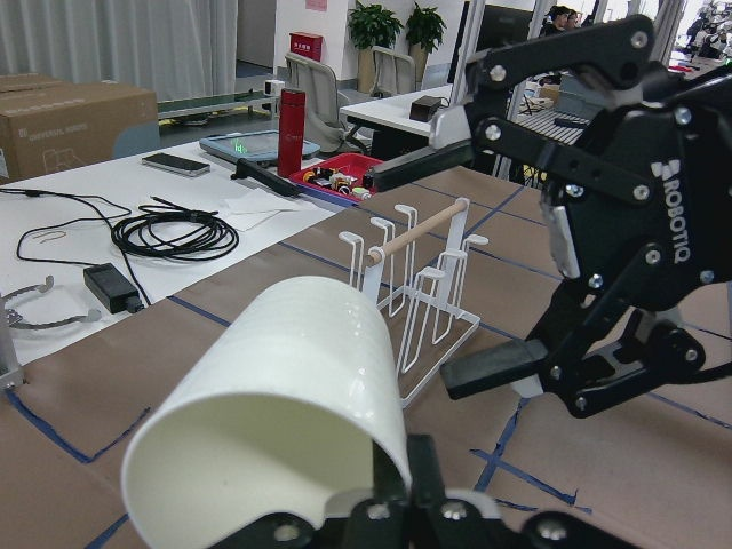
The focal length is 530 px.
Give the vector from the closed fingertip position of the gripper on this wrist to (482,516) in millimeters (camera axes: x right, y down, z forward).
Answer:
(12, -7, -48)

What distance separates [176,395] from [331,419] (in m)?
0.068

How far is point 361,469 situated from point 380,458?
0.040 meters

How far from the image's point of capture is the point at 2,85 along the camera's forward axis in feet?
9.279

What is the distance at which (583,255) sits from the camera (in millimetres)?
203

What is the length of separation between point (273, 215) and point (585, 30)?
1063 millimetres

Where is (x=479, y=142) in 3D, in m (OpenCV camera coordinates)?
(0.039, -0.047, 0.184)

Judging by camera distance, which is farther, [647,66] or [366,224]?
[366,224]

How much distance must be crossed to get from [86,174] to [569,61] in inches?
51.82

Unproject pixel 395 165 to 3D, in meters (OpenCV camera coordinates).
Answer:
(0.010, -0.040, 0.191)

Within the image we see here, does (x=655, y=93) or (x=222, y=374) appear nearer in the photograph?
(x=222, y=374)

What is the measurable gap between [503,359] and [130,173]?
128.5cm

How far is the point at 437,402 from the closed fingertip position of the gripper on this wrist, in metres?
0.478

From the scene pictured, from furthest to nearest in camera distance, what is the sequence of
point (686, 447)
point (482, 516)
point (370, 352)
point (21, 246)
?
point (21, 246), point (686, 447), point (370, 352), point (482, 516)

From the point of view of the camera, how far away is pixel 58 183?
1.192 m

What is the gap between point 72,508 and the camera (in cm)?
44.6

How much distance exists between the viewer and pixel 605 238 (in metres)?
0.200

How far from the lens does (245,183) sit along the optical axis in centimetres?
133.8

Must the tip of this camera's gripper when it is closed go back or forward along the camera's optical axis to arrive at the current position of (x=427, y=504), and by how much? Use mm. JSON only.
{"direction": "back", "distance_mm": 40}

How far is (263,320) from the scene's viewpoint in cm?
15.6

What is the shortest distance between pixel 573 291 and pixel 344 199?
108.2 cm

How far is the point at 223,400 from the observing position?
17.5cm

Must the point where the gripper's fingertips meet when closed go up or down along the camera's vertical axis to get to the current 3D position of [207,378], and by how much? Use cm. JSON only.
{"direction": "up", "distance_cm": 3.2}

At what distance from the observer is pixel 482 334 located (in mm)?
762

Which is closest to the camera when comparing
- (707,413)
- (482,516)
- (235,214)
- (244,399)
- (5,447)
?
(482,516)

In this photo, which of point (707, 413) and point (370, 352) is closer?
point (370, 352)

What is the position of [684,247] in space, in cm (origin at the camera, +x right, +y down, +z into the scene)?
(12.1, -1.1, 20.2)
